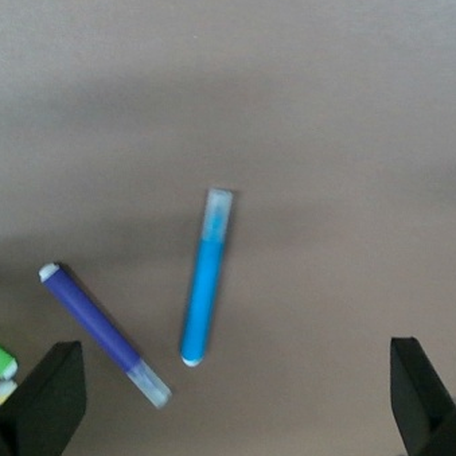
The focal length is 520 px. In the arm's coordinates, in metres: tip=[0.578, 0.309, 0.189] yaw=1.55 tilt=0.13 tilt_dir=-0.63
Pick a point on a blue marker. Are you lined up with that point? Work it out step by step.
Blue marker: at (219, 201)
Spot straight below the gripper: (275, 184)
Offset right in the image ≈ -0.037 m
Offset up in the image ≈ -0.010 m
Image right, in the arm's axes = (cos(yaw), sin(yaw)) = (cos(1.55), sin(1.55)) = (0.021, 1.000)
Image up, in the arm's axes = (-sin(yaw), cos(yaw)) = (-1.000, 0.021)
Move = offset right · image right + offset up · image up = -0.037 · (0.021, 1.000) + (-0.010) · (-1.000, 0.021) = (0.009, -0.037) m
Goal = tip + move = (0.578, 0.309) + (0.009, -0.037) = (0.587, 0.272) m
Distance to move = √(0.009² + (-0.037)²) = 0.038 m
Lined up (within 0.02 m)? 0.038 ≥ 0.02, so no
